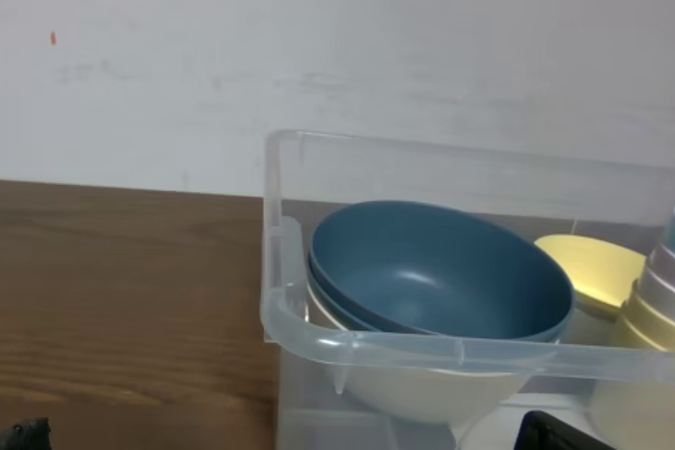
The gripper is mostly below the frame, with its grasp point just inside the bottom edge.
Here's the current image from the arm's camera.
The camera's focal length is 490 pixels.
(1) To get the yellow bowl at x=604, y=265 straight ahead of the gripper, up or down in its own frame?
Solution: down
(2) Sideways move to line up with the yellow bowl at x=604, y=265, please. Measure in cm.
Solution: right: 28.4cm
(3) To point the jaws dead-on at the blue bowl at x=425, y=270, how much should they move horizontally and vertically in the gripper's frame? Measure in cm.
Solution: right: 11.9cm, down: 9.5cm
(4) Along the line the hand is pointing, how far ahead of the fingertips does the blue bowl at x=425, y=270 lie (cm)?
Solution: 26.9cm
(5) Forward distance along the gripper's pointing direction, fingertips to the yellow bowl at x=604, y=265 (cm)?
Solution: 30.1cm
